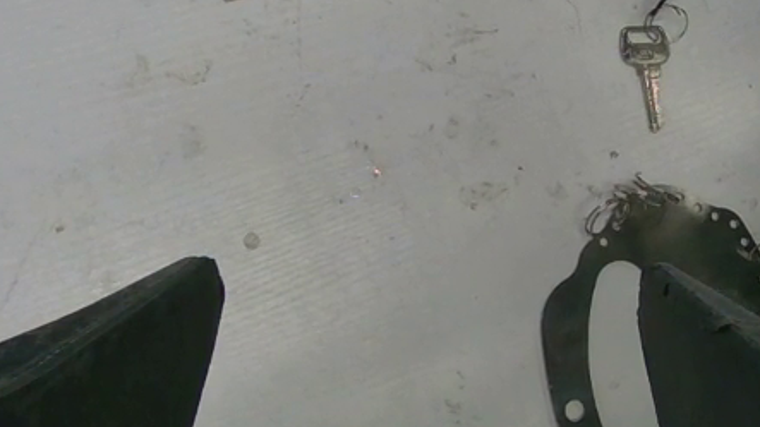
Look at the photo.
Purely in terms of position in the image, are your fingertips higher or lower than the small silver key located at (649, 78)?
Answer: lower
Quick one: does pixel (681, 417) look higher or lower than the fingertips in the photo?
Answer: lower
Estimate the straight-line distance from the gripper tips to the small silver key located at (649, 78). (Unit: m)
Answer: 0.240
